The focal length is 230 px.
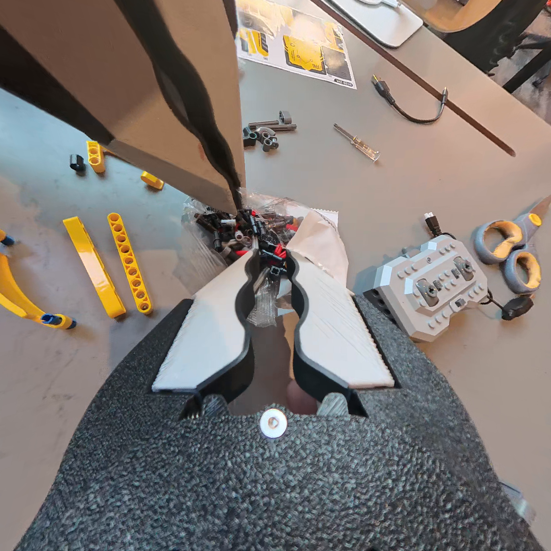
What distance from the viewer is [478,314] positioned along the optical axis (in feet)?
0.742

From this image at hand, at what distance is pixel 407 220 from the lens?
0.241 meters

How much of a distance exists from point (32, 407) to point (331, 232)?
0.625 feet

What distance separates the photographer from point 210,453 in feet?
0.154

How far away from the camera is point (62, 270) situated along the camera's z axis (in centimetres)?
14.3

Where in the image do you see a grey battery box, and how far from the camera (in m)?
(429,283), 0.171 m

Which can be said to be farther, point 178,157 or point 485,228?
point 485,228

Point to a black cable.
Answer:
(420,121)

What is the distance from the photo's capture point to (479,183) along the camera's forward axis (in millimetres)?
299

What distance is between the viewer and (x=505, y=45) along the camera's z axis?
1.097m

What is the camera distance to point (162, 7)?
0.064m

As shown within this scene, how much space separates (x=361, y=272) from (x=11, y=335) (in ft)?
0.777

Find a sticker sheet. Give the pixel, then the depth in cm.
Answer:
(298, 44), 28.6 cm

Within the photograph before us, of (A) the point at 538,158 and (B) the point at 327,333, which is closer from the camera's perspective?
(B) the point at 327,333

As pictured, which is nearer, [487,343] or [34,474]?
[34,474]

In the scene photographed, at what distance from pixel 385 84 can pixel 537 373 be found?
0.367 meters

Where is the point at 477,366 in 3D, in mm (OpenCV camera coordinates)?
(181, 81, 206)

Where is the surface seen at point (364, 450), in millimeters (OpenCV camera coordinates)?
(18, 36, 47)

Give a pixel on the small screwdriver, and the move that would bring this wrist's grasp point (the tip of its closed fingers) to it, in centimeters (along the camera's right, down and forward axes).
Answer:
(358, 143), offset (9.1, -13.1, 10.0)

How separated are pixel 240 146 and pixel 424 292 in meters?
0.155

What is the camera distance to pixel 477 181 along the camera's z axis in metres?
0.299
